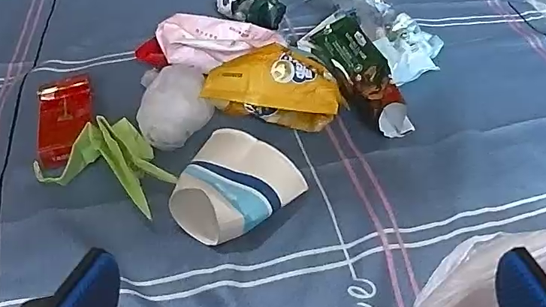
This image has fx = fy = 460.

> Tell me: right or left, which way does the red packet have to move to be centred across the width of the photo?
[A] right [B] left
A
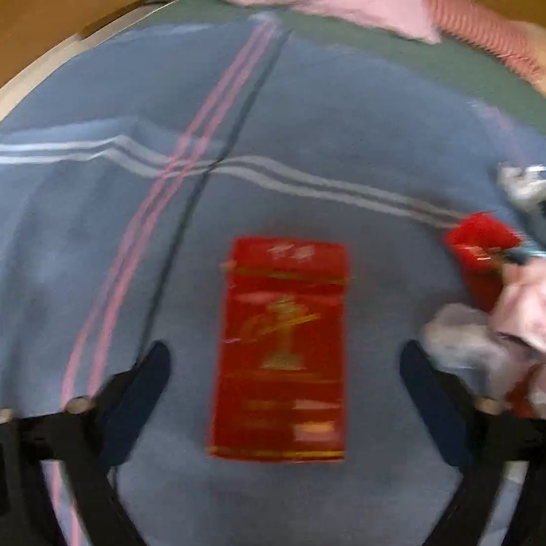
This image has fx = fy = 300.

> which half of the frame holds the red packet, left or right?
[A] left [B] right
B
